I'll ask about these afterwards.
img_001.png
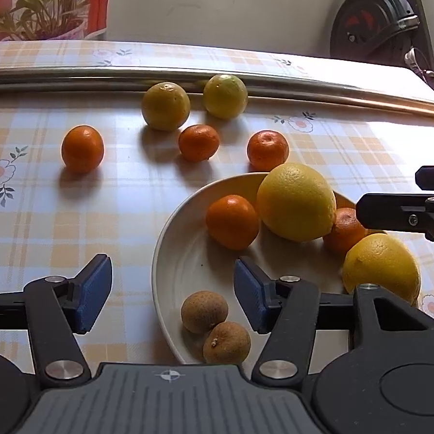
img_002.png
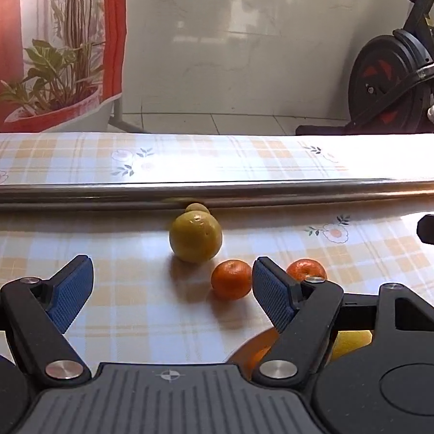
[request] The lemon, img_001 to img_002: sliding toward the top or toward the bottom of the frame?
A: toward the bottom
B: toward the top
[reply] A
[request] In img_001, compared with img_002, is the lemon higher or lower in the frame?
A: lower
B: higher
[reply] B
